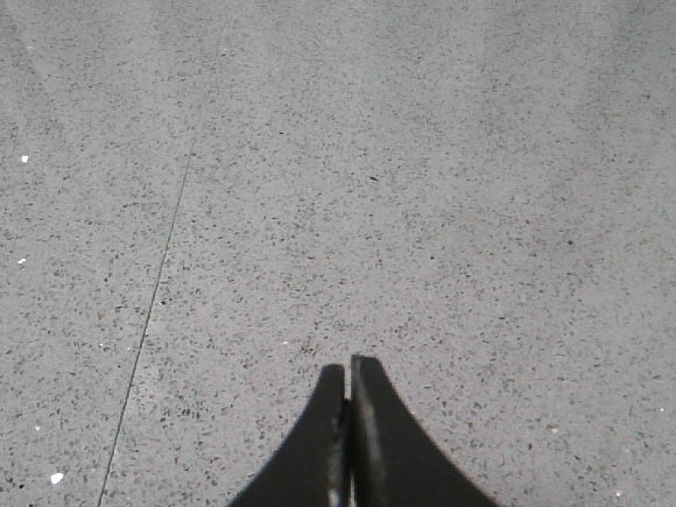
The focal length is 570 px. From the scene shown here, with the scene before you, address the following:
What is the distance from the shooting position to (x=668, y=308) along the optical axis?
0.31 m

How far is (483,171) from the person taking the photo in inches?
15.06

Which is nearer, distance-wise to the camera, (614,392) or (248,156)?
(614,392)

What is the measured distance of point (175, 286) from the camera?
320 mm

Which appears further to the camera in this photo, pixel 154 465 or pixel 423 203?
pixel 423 203

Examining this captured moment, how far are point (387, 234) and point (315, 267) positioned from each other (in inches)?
1.96

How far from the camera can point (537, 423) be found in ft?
0.88

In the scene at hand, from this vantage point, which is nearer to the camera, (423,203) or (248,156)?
(423,203)

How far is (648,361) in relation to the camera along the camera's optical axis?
0.953 ft

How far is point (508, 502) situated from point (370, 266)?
140 millimetres

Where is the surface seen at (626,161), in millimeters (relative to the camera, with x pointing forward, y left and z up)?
(391, -196, 62)

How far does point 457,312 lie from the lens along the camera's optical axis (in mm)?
309

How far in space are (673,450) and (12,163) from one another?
1.361 feet

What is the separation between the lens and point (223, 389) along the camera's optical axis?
0.917 feet

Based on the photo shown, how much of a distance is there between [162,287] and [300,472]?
0.855 ft

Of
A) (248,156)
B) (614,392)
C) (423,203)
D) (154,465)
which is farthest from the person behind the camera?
(248,156)

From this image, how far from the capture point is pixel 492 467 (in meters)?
0.26

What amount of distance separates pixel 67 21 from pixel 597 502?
53.3cm

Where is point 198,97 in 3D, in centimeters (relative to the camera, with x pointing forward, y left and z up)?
(43.5, 10.5, 11.8)

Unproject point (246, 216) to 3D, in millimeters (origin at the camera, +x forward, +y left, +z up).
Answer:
(355, 57, 23)

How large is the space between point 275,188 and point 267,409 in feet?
0.50

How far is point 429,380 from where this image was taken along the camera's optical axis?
283 mm

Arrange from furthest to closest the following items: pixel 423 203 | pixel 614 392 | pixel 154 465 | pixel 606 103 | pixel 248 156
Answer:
1. pixel 606 103
2. pixel 248 156
3. pixel 423 203
4. pixel 614 392
5. pixel 154 465
